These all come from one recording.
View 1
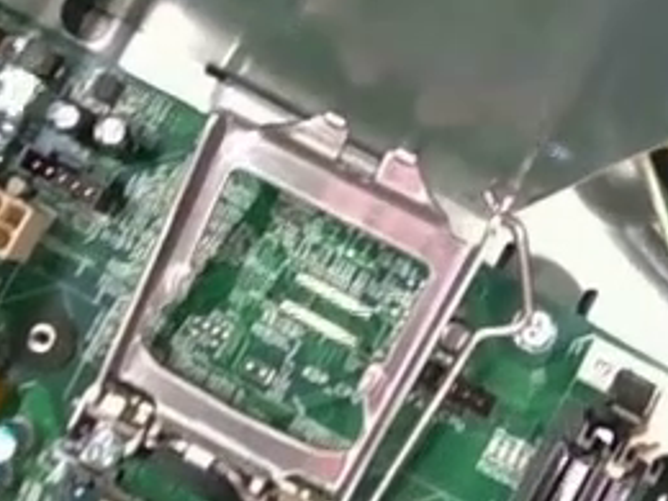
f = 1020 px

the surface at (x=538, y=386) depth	19 cm
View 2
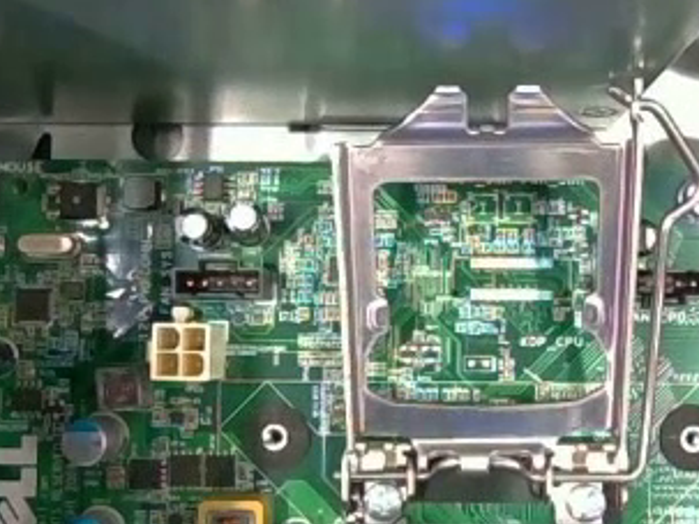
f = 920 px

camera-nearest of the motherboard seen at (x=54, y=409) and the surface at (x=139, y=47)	the surface at (x=139, y=47)
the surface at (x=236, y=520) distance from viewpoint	16 cm
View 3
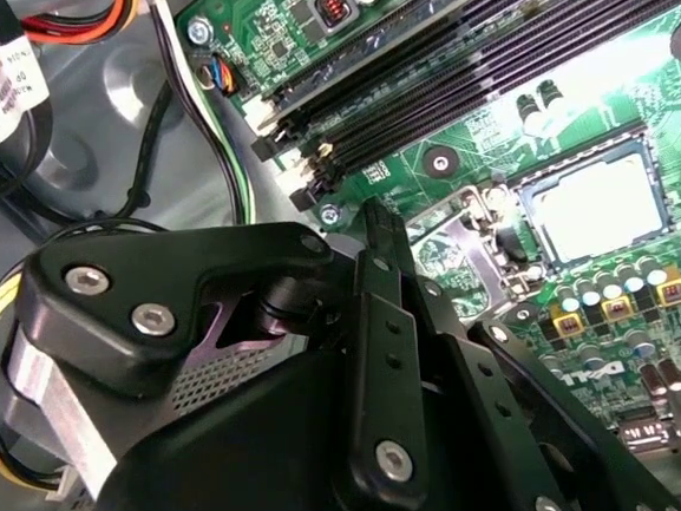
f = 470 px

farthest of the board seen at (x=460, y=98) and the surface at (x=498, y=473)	the board seen at (x=460, y=98)
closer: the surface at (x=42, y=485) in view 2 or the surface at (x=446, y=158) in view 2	the surface at (x=446, y=158) in view 2
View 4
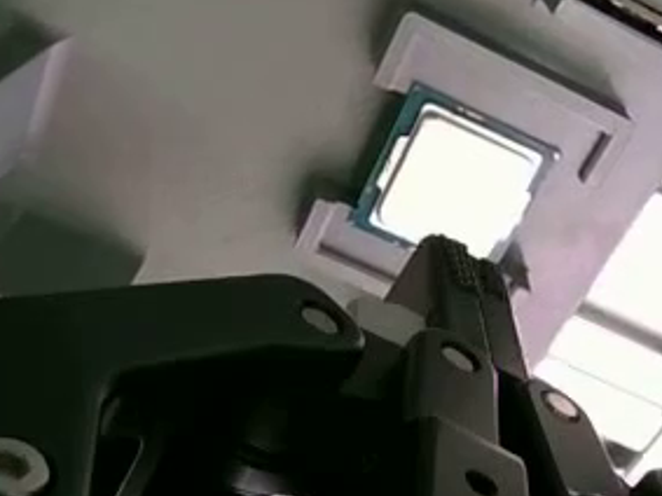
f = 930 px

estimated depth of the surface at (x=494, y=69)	21 cm
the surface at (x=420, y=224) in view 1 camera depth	16 cm
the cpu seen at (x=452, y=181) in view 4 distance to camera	22 cm
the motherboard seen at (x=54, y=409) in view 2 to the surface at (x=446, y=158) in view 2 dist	8 cm
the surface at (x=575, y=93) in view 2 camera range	15 cm
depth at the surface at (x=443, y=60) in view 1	11 cm
